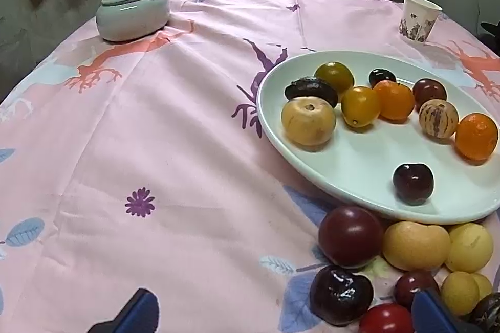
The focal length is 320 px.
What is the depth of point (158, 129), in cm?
28.3
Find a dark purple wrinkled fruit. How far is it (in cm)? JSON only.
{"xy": [342, 295], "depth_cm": 16.6}
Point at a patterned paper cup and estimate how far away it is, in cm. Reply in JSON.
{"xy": [421, 13], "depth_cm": 43.1}
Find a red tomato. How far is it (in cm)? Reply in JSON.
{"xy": [385, 329], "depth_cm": 15.2}
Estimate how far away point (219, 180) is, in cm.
24.5
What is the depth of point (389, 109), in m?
0.291
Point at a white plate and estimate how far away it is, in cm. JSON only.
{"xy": [353, 168], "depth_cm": 25.5}
